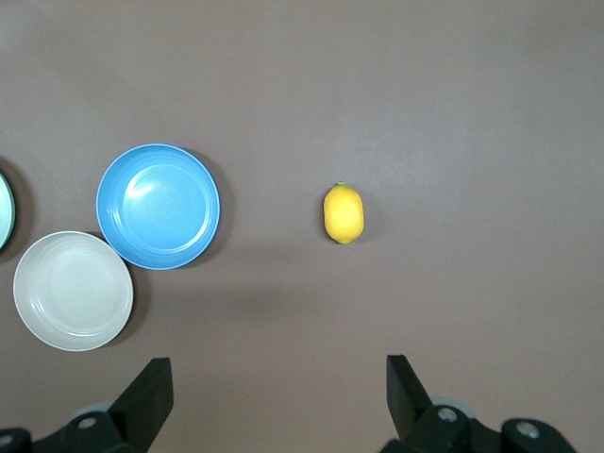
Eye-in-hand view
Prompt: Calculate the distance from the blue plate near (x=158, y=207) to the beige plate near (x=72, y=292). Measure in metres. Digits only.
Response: 0.203

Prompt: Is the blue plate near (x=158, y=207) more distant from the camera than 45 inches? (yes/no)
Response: no

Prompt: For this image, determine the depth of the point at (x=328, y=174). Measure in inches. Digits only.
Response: 22.6

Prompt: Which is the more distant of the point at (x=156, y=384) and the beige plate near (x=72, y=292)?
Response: beige plate near (x=72, y=292)

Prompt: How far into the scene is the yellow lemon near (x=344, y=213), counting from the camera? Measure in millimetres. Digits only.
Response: 521

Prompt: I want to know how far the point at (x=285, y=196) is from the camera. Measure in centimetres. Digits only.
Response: 57.9

